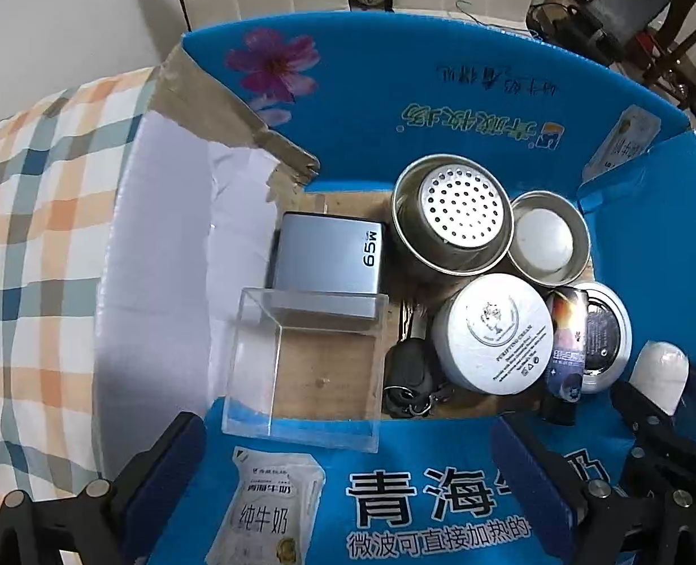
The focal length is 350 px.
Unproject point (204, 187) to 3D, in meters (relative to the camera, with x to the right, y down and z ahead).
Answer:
(-0.073, -0.050, 0.162)

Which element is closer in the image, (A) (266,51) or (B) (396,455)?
(A) (266,51)

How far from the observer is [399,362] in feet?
0.628

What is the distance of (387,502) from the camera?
13.5 centimetres

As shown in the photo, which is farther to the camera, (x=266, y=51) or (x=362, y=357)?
(x=362, y=357)

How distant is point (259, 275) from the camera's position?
0.633 feet

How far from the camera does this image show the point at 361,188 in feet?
0.726

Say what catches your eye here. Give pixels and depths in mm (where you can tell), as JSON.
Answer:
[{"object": "clear plastic box", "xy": [304, 370]}, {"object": "black label", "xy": [604, 336], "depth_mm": 174}, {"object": "perforated metal tin", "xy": [448, 211], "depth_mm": 164}, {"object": "black key fob", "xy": [409, 376], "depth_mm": 187}, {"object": "small dark printed box", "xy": [567, 347], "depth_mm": 166}, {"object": "grey charger block", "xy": [327, 254], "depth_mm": 181}]

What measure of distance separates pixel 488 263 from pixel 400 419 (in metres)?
0.102

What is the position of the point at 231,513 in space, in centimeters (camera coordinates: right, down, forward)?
(-5.2, 10.1, 12.1)

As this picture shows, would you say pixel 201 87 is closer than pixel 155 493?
No

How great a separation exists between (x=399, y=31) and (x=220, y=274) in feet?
0.508

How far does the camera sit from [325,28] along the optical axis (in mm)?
133

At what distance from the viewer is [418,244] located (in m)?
0.171

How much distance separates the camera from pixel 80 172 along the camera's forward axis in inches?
8.92

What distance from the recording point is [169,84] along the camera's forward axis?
4.96 inches

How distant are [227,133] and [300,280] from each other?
91mm
